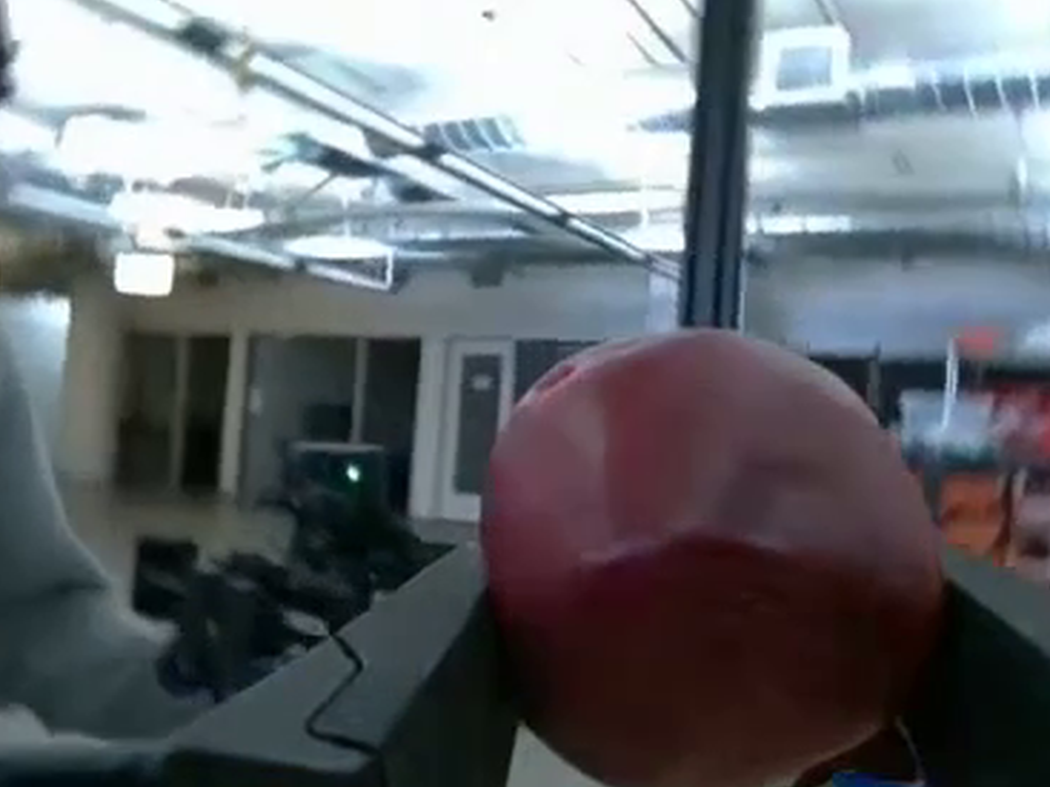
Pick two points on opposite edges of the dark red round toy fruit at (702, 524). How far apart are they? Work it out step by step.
Real span ≈ 4.4 cm
Edges: (649, 339), (776, 782)
Span in the image = √((776 − 649)² + (782 − 339)²) = 461 px
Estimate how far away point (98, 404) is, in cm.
454.0
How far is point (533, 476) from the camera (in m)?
0.088
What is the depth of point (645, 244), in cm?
460.2
